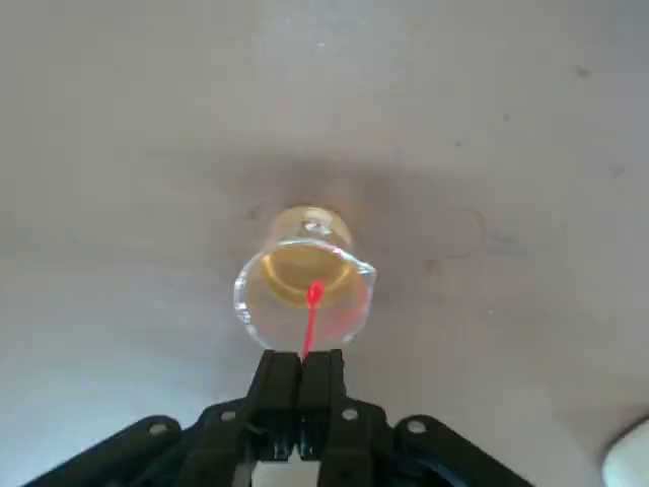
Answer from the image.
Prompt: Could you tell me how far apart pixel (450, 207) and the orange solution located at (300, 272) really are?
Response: Taking depth into account, pixel (450, 207) and the orange solution located at (300, 272) are 12.7 centimetres apart.

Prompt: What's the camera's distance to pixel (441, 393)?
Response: The camera sees pixel (441, 393) at a depth of 36.7 centimetres.

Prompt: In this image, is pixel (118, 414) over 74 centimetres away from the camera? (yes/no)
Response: no

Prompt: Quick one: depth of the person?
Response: I can't see the person here.

